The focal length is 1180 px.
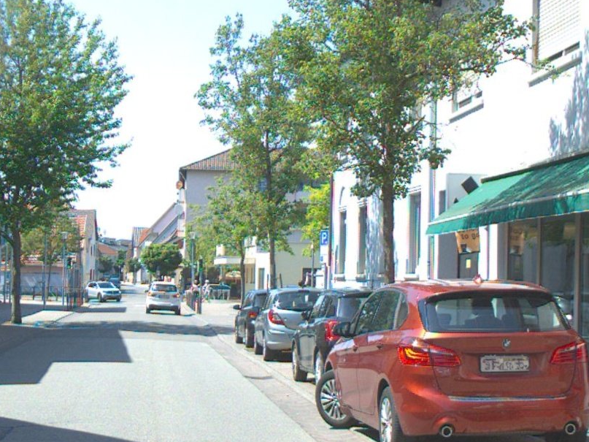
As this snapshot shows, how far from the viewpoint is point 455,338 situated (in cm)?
1015

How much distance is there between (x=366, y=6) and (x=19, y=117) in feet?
85.4

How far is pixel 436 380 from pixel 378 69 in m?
5.68

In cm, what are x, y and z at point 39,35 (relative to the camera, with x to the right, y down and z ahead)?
(-914, -634, 4183)

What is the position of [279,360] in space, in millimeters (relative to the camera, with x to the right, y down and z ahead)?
(-319, 2689, 23872)

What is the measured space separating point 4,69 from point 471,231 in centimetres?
2298

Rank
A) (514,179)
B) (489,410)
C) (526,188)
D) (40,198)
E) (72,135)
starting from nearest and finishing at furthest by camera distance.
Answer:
(489,410) → (526,188) → (514,179) → (72,135) → (40,198)

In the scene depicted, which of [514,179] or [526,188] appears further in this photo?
[514,179]

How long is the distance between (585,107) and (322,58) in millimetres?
3898

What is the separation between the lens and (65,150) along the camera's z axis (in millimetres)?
40669

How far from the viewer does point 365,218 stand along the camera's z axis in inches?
1239

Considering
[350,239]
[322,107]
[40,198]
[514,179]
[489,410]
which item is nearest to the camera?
[489,410]

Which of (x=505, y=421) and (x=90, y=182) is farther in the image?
(x=90, y=182)

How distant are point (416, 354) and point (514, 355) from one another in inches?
32.9

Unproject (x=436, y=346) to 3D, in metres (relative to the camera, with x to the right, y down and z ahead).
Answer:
(1.20, 1.03, 10.17)

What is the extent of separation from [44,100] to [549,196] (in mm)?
26731

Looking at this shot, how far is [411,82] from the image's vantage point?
53.5 feet

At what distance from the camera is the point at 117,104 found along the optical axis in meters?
40.8

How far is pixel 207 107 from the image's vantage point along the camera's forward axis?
2903 centimetres

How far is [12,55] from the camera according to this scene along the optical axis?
4154cm

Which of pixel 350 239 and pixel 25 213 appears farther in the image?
pixel 25 213

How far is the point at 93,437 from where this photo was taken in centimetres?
1054

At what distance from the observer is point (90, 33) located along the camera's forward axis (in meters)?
40.5
